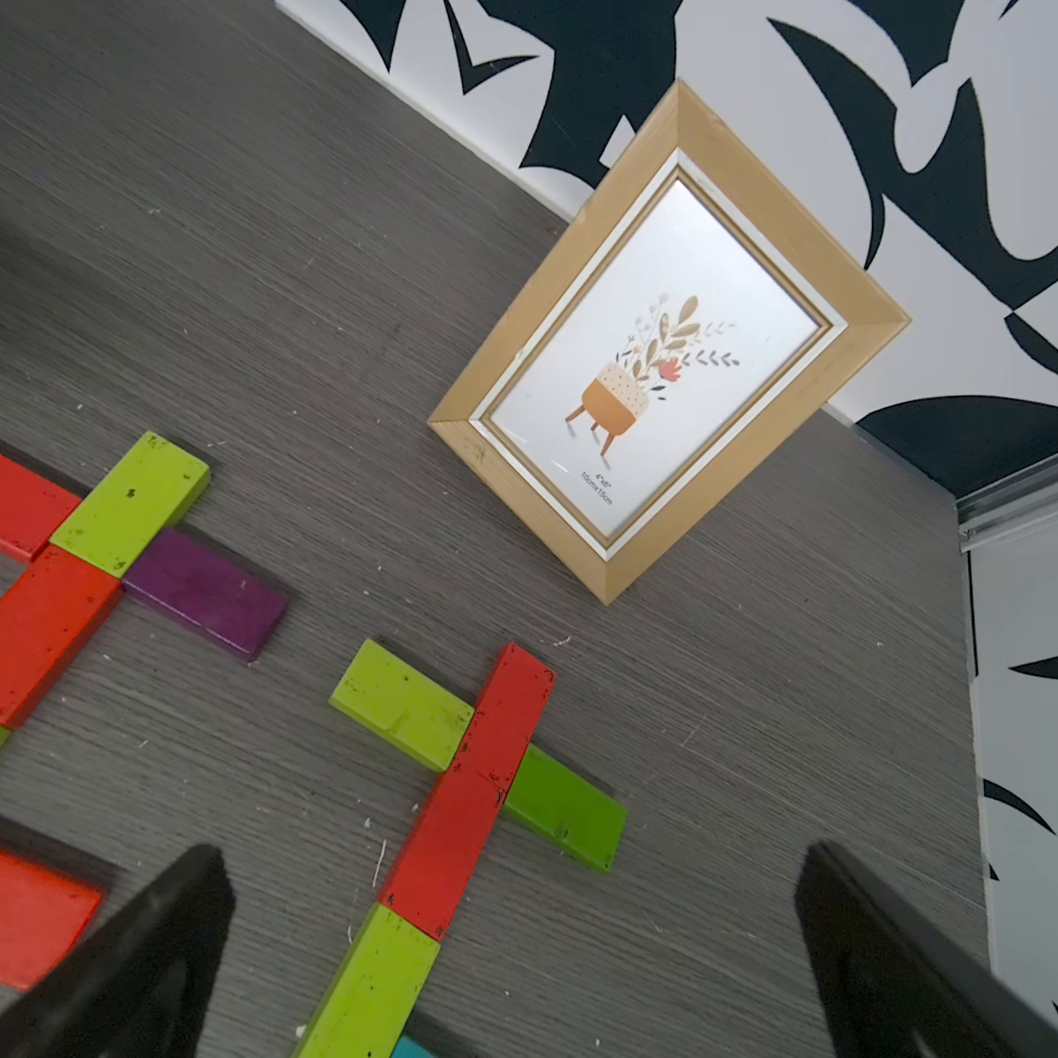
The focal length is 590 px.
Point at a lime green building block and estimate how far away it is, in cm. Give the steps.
Position in the image: (359, 1019)
Edges: (333, 979), (406, 1019)
Size in the image = √((406 − 333)² + (1019 − 979)²) = 83 px
True size ≈ 3.1 cm
Distance = focal length × true size / size in the image = 590 × 3.1 / 83 = 22.0 cm
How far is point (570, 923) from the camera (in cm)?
27.2
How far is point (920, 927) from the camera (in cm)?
7.2
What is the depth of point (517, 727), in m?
0.28
